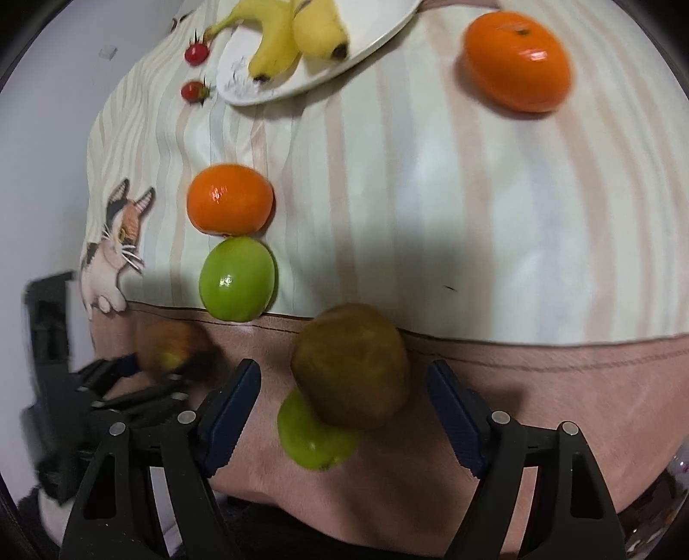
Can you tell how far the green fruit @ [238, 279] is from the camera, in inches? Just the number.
6.0
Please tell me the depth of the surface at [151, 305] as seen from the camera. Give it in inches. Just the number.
7.8
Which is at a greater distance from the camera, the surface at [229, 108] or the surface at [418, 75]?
surface at [229, 108]
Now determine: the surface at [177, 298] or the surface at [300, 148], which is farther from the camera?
surface at [177, 298]
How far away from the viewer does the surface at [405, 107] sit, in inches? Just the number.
4.6
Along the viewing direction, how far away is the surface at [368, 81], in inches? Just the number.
5.1
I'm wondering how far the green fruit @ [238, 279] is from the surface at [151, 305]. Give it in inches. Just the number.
4.9
